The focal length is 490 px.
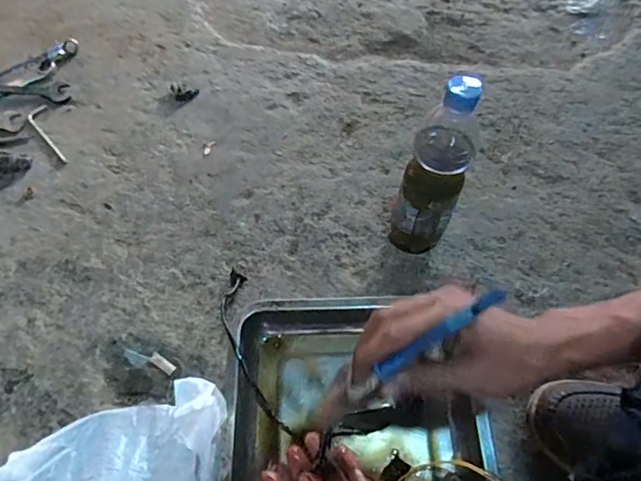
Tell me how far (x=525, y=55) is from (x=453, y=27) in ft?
0.44

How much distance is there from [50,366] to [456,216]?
52.9 cm

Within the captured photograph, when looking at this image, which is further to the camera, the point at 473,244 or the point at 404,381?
the point at 473,244

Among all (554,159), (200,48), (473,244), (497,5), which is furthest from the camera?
(497,5)

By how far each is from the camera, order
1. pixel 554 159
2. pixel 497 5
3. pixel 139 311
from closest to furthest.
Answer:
pixel 139 311 → pixel 554 159 → pixel 497 5

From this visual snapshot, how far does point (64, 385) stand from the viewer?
1.769ft

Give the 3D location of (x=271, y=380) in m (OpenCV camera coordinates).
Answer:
(-0.055, 0.157, 0.553)

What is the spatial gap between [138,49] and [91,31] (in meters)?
0.09

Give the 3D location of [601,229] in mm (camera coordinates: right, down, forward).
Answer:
(372, -14, 658)

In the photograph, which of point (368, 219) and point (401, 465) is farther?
point (368, 219)

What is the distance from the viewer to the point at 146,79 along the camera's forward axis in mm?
785

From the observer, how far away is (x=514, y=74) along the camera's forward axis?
81.1cm

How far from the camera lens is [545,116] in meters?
0.76

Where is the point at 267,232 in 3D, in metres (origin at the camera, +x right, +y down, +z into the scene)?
(-0.070, -0.011, 0.651)

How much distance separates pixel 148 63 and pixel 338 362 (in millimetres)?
583

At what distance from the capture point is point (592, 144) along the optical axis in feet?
2.40

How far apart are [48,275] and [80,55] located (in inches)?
15.80

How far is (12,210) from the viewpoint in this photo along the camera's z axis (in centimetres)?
64.9

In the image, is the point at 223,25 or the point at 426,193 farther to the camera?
the point at 223,25

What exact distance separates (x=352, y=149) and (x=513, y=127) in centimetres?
24.8

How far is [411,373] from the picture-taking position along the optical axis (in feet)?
1.18

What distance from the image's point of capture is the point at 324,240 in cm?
64.8

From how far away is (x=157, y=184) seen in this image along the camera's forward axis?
683mm
